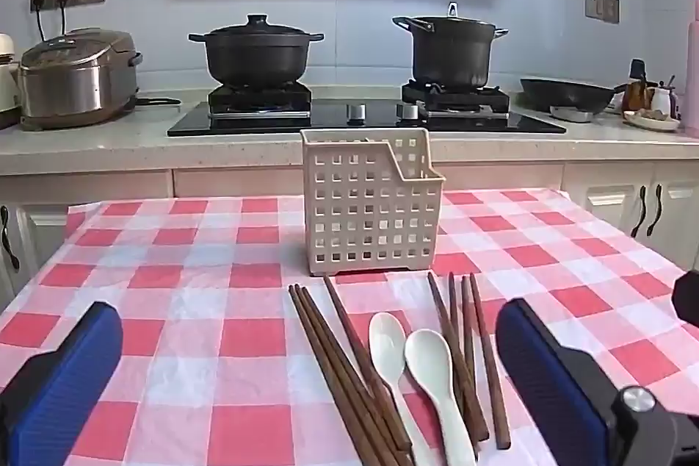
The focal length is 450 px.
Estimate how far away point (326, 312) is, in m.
0.419
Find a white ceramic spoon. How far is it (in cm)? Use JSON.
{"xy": [386, 337], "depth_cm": 35.5}
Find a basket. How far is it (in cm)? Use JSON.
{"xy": [370, 184], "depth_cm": 46.0}
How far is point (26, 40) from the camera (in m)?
1.160
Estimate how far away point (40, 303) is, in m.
0.410
